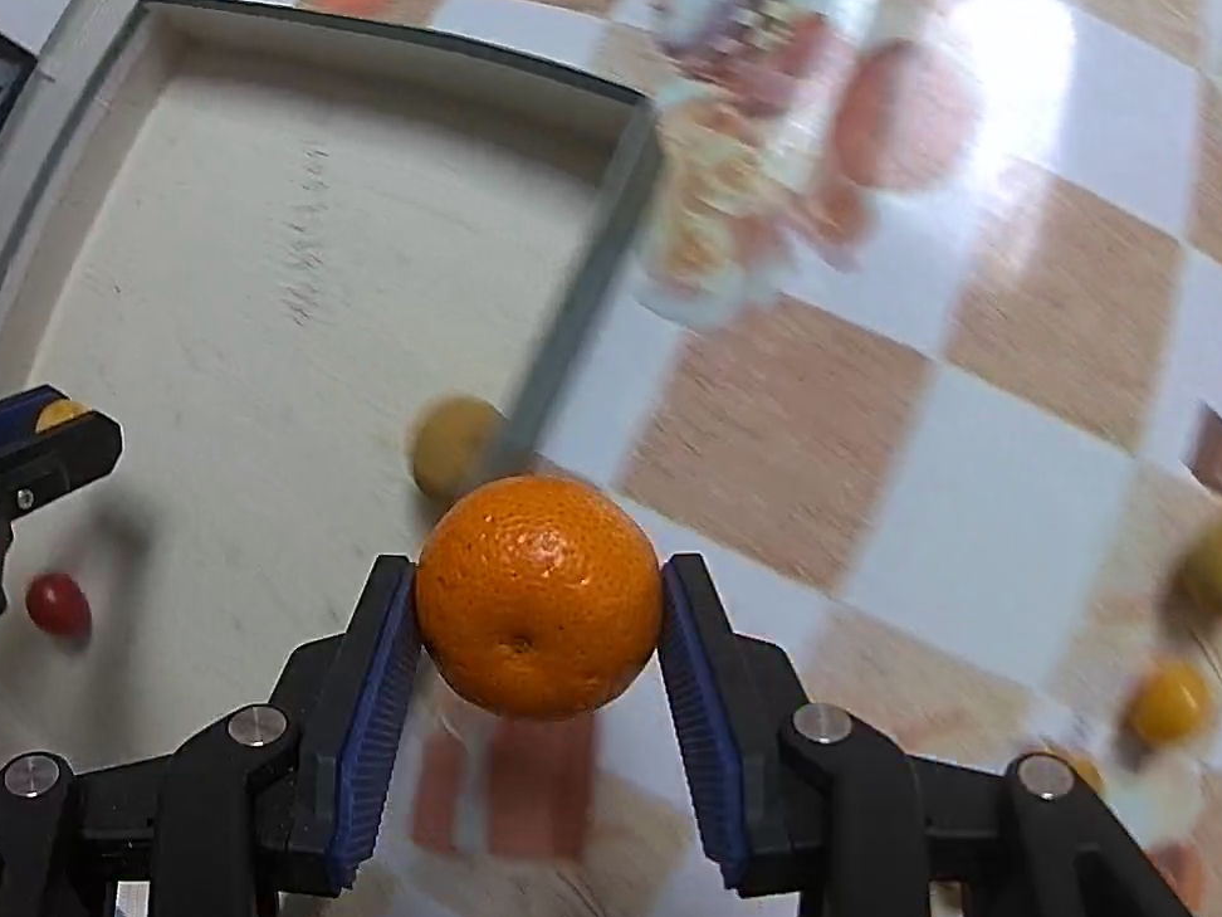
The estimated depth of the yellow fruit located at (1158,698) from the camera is 13.4 cm.
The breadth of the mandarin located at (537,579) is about 3.6 cm.
